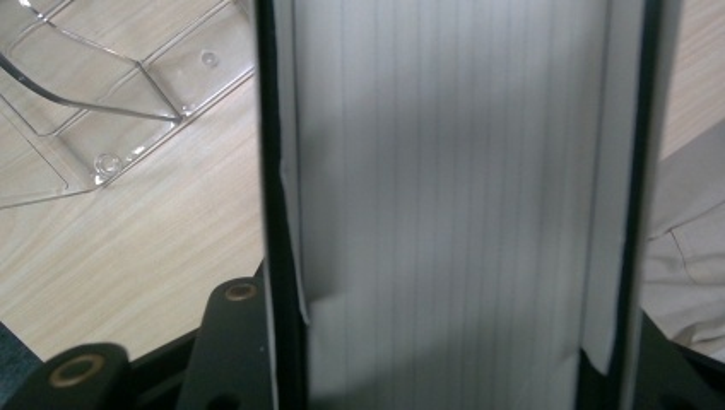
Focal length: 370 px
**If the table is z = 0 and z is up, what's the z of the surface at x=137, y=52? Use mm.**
about 0 millimeters

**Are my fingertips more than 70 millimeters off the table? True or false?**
true

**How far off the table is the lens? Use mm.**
about 268 millimeters

